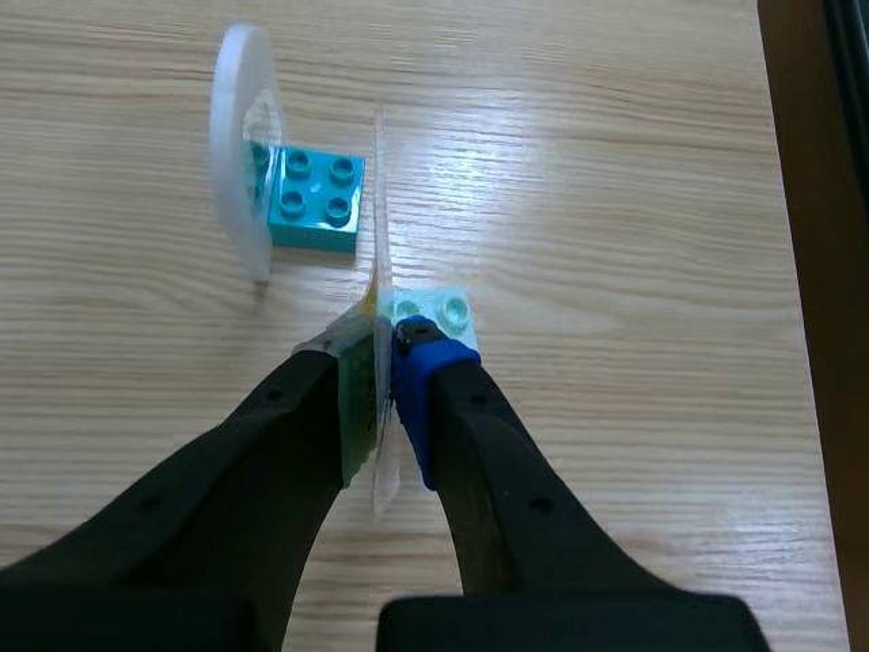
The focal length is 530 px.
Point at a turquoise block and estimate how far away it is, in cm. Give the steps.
Position in the image: (315, 203)
Edge pixels: (310, 247), (319, 152)
Span in pixels = sqrt((319 - 310)^2 + (247 - 152)^2) = 95 px
Physical span: about 3.6 cm
Distance from the camera = focal length * physical span / span in pixels = 530 * 3.6 / 95 = 20.1 cm
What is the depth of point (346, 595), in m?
0.19
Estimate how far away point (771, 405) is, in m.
0.22
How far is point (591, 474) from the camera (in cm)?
20.7
